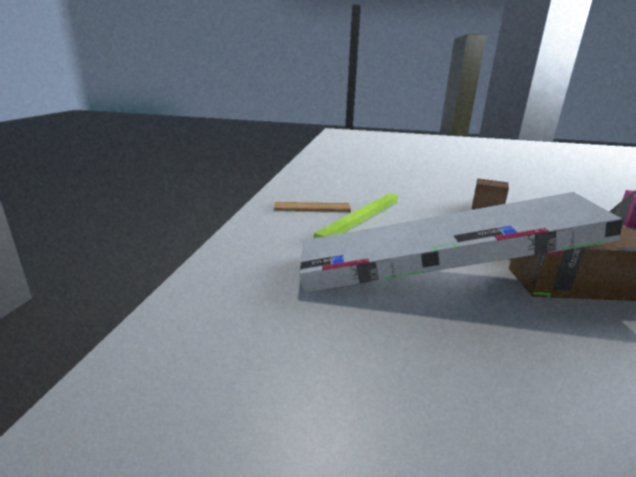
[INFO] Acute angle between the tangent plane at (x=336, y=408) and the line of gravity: 90 degrees
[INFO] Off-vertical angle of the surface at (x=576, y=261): 0 degrees
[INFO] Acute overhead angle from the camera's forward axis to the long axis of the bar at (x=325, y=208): 88 degrees
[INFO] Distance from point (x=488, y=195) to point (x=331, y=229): 20.0 cm
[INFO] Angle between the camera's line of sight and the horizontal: 25 degrees
